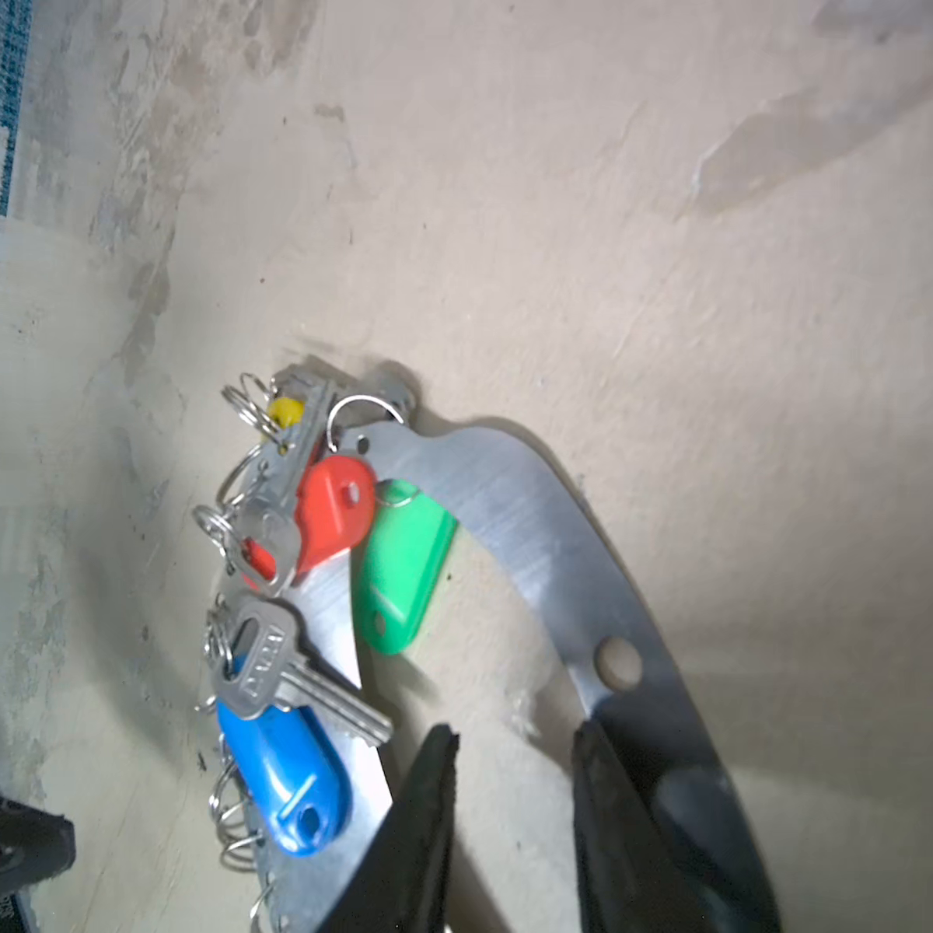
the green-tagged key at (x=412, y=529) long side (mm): 39
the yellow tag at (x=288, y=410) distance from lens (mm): 146
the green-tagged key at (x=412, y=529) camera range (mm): 123
